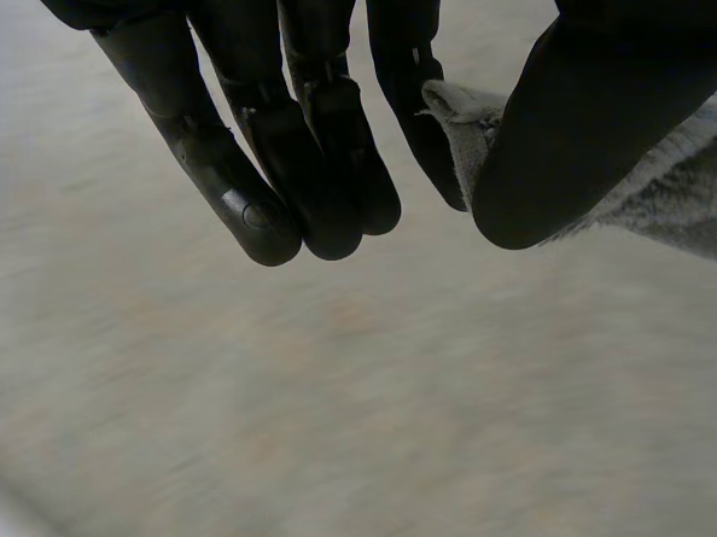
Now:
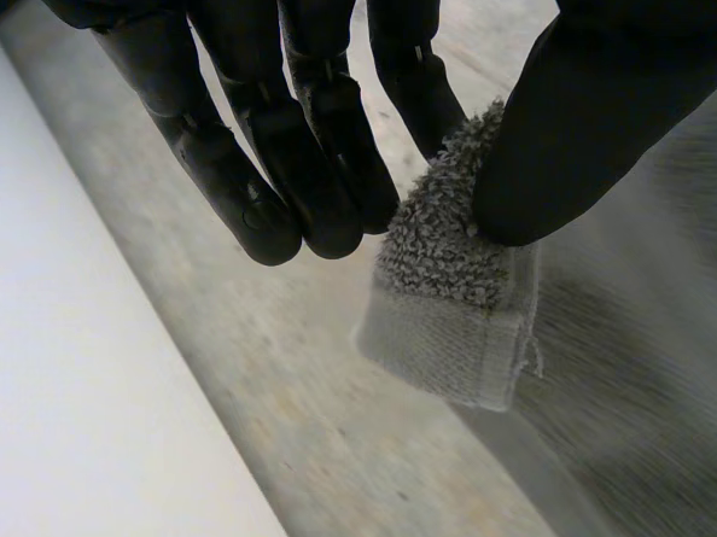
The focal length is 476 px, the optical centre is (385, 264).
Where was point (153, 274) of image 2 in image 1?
out of view
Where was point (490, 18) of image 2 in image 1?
out of view
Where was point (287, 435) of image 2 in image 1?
[50, 446]
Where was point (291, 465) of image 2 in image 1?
[63, 477]
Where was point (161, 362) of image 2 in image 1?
out of view
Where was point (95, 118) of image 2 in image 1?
out of view
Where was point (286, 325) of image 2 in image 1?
[16, 327]
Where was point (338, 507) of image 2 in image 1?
[126, 501]
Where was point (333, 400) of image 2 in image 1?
[91, 391]
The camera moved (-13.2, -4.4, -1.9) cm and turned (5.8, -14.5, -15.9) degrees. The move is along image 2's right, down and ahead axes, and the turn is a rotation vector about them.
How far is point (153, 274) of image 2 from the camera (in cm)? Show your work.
Same point in image 1: out of view, so can't triangulate
Estimated depth ~ 64.2 cm
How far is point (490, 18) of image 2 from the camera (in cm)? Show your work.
Same point in image 1: out of view, so can't triangulate
Estimated depth ~ 55.5 cm
